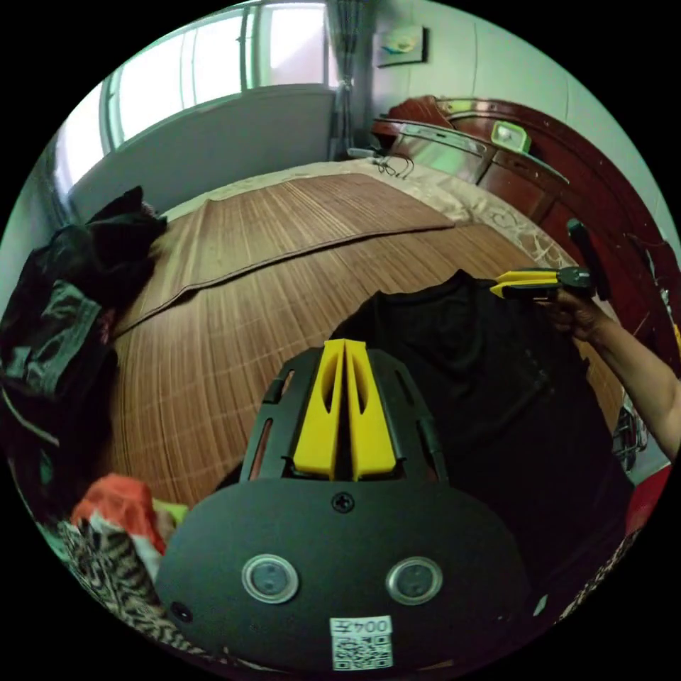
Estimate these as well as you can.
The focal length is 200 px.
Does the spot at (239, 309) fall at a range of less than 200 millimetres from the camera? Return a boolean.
False
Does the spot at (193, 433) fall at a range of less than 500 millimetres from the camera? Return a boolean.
True
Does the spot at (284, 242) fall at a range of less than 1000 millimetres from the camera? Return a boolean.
True
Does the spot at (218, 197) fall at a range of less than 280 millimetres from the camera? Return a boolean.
False
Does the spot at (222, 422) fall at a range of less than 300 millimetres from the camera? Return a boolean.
True
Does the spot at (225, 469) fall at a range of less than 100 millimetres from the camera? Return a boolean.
False
